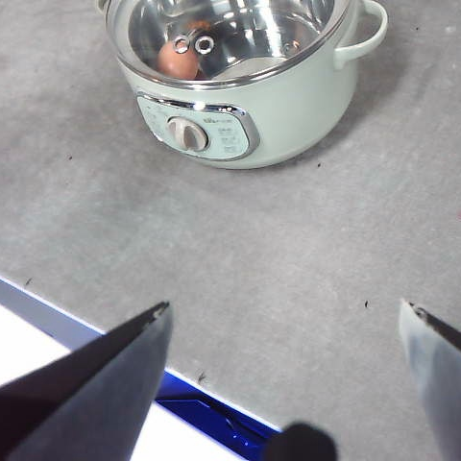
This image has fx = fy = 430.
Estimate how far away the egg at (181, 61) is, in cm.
46.1
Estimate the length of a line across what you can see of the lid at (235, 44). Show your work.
True span ≈ 19.5 cm
Edge pixels: (114, 44), (321, 44)
Span in the image = 321 − 114 = 207 px
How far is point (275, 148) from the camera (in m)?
0.43
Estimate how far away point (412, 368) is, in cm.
12.3
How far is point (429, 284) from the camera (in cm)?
39.5
